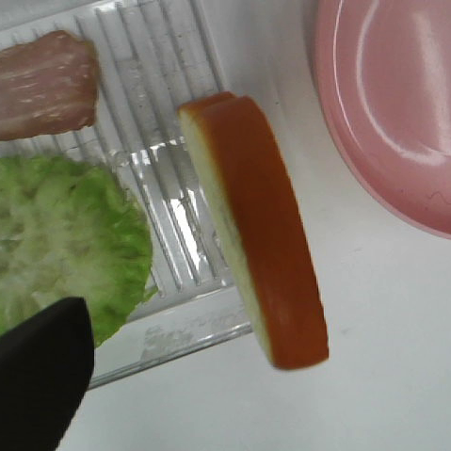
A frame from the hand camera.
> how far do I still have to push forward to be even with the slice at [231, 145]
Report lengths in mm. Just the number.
35
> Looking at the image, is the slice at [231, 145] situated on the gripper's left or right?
left
